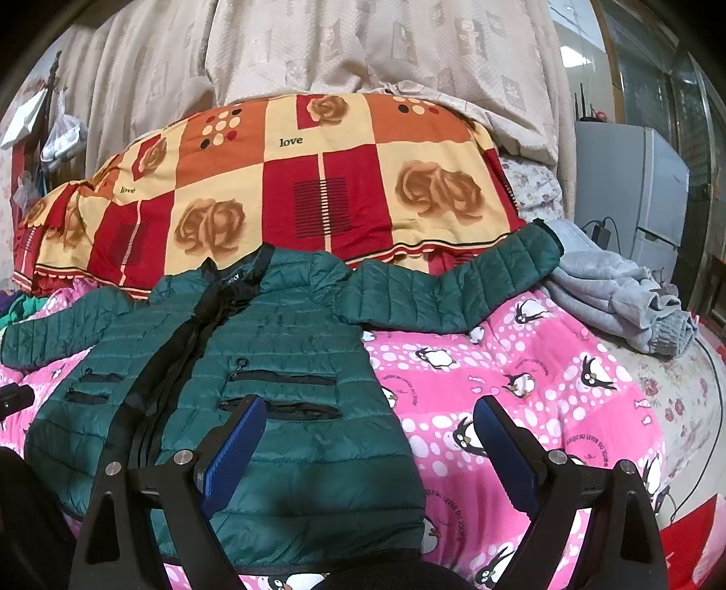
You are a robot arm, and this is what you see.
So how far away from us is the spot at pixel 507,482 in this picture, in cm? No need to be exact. 7
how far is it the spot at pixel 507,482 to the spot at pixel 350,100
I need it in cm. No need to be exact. 79
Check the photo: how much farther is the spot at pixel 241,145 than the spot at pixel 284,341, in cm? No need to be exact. 21
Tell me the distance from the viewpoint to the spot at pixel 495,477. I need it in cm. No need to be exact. 20
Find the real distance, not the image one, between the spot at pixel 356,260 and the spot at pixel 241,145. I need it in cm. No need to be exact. 43
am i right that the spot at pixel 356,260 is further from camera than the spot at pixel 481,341 yes
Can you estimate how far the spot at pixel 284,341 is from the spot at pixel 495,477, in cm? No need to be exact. 27
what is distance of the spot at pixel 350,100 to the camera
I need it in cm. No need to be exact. 55
